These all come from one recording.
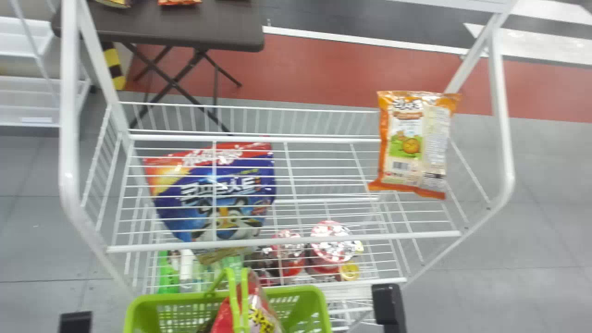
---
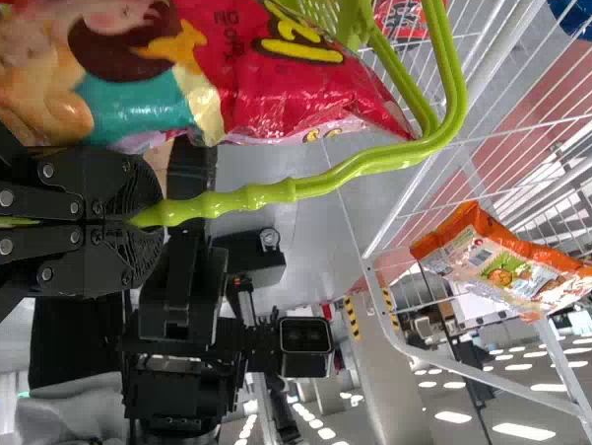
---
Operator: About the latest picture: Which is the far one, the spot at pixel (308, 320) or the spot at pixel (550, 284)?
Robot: The spot at pixel (550, 284).
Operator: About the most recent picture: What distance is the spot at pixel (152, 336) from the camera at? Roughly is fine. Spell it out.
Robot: Twenty-seven centimetres.
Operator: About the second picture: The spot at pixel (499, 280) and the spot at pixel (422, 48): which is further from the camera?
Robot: The spot at pixel (422, 48).
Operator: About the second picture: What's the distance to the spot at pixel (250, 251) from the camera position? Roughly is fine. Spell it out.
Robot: Two hundred sixty-seven centimetres.
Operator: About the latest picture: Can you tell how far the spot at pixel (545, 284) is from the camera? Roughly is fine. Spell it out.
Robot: Fifty-four centimetres.
